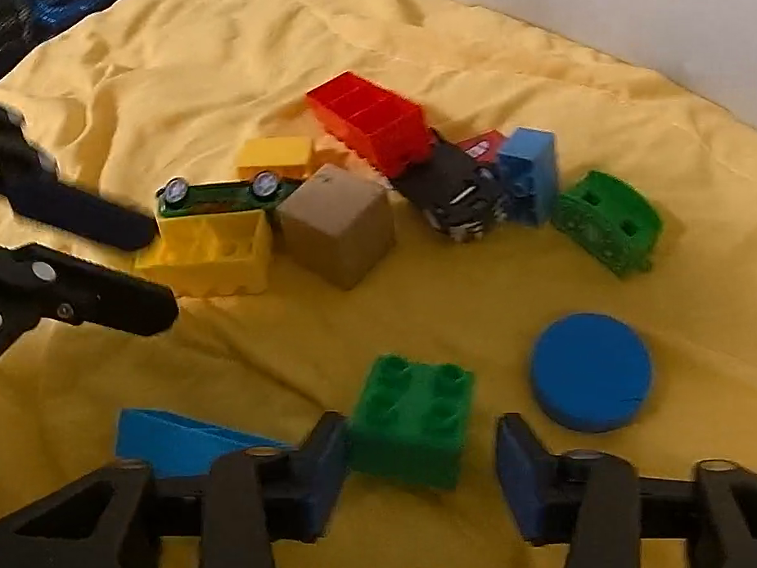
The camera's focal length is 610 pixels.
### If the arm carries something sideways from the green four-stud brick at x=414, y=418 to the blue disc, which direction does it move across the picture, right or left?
right

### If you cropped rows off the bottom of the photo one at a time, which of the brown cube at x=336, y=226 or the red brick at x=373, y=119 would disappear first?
the brown cube

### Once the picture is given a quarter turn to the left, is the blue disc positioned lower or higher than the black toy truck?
higher

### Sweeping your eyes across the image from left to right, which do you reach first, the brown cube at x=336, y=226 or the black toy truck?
the brown cube

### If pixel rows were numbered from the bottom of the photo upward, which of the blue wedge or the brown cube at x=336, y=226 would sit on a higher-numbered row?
the brown cube

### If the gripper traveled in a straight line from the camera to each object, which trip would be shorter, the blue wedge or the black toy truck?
the blue wedge

